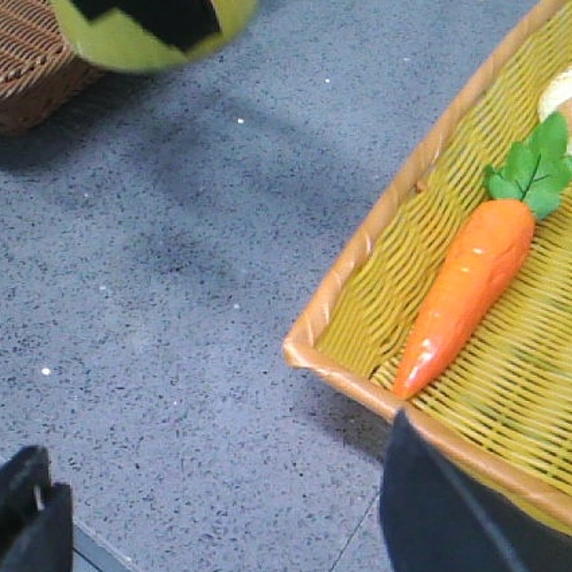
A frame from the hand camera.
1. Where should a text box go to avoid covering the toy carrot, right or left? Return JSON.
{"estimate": "left"}
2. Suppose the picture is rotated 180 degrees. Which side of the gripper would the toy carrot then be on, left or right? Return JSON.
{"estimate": "left"}
